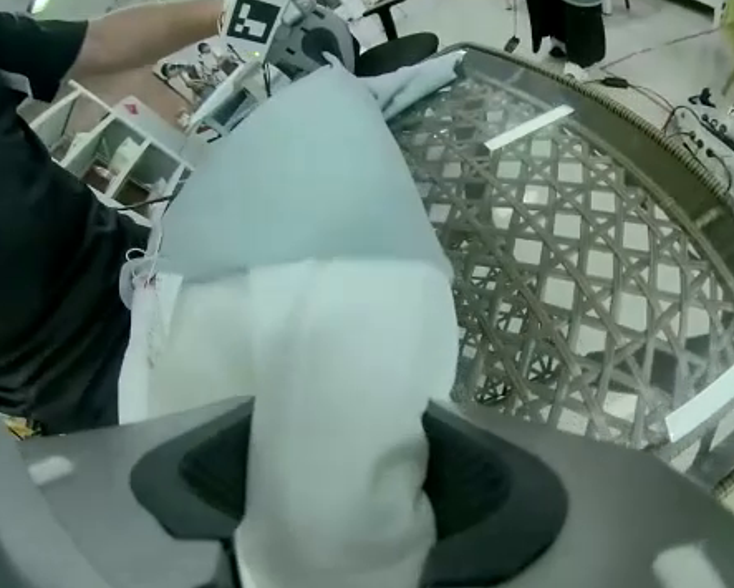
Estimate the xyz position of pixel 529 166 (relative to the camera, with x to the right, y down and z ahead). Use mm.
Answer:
(169, -127, 217)

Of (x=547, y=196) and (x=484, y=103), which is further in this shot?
(x=484, y=103)

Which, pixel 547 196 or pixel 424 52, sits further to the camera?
pixel 424 52

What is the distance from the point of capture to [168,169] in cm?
194.6

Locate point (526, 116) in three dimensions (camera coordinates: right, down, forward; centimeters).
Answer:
(19.2, -20.3, 23.1)

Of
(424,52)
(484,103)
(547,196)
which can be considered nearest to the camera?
(547,196)

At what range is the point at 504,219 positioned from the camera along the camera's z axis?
220 mm

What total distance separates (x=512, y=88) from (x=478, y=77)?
6.9 cm

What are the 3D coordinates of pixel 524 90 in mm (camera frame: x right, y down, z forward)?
(209, -254, 238)

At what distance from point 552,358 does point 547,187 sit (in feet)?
0.509

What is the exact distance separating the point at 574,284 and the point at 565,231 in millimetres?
48

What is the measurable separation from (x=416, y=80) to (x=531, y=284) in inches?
12.78

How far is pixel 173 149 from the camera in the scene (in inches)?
73.87

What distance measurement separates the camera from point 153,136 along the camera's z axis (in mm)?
1666

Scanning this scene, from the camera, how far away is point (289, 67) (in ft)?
0.848

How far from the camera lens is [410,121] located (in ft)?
1.085

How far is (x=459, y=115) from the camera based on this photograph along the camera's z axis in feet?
0.928

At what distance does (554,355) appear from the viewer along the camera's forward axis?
16.9cm

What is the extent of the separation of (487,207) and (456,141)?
0.369ft

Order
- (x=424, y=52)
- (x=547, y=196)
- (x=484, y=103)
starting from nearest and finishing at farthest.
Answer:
(x=547, y=196) < (x=484, y=103) < (x=424, y=52)

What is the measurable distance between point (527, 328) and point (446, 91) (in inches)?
13.92

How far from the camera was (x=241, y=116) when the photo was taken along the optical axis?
4.953ft
